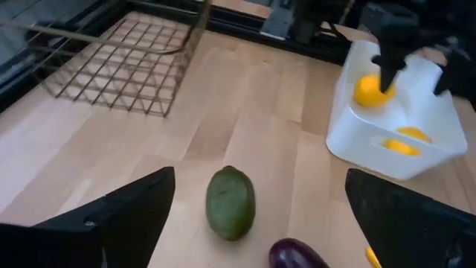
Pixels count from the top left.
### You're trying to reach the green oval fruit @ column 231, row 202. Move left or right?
left

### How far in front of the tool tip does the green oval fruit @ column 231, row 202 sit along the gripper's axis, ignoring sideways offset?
3.9 in

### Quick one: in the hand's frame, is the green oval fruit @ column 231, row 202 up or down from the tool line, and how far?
down by 3.2 in

